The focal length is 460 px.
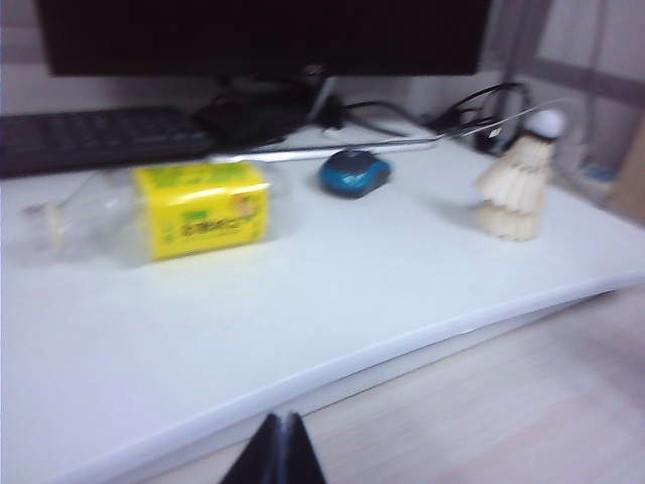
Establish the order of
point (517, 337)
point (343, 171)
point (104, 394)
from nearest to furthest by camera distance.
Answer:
point (104, 394), point (517, 337), point (343, 171)

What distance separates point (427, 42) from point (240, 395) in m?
0.534

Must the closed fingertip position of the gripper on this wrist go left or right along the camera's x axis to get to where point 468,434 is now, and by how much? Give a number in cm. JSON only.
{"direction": "right", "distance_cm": 9.9}

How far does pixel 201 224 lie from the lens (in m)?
0.318

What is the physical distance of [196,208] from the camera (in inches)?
12.25

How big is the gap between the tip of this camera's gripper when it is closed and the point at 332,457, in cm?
20.1

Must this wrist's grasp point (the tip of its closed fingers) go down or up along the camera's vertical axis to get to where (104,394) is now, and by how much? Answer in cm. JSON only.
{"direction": "down", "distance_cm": 3.6}

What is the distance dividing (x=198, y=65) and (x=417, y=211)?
273 mm

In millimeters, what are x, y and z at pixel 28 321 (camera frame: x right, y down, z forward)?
(-173, 44, 262)

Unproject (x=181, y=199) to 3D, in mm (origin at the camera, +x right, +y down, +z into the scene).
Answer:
(-99, -29, 305)

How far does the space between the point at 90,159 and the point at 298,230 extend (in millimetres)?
211

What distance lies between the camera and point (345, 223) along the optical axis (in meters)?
0.412

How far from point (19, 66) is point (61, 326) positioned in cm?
36.0

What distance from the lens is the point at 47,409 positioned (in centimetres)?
21.5

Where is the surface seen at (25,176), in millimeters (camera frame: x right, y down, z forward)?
(-273, -59, 411)

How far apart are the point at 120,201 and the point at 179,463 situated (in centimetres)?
16.2

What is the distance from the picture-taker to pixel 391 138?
61.8cm

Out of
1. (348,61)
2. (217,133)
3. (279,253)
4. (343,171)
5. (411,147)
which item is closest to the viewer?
(279,253)

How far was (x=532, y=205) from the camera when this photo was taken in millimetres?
405

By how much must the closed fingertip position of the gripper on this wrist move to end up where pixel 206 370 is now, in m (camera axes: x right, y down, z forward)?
(-0.058, 0.030, 0.151)

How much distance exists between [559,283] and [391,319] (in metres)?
0.156

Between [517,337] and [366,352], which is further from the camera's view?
[517,337]

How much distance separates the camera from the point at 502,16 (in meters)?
0.826

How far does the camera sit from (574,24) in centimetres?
75.9

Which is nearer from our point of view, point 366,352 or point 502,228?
point 366,352

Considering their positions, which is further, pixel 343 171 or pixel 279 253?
pixel 343 171

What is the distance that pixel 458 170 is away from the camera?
565mm
